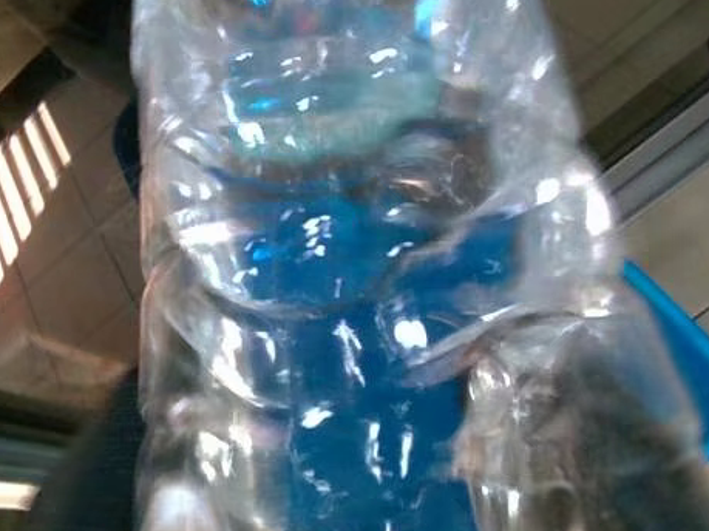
1. Compute the depth of the point at (634, 155) in camera coordinates.
Options: 153.5 centimetres | 83.6 centimetres
83.6 centimetres
2. Compute the depth of the point at (672, 104) in camera coordinates.
Options: 168.2 centimetres | 82.8 centimetres
82.8 centimetres
3. Compute the depth of the point at (677, 131) in camera coordinates.
Options: 84.3 centimetres | 177.9 centimetres
84.3 centimetres
4. Compute the depth of the point at (632, 189) in camera coordinates.
Options: 175.5 centimetres | 86.0 centimetres
86.0 centimetres
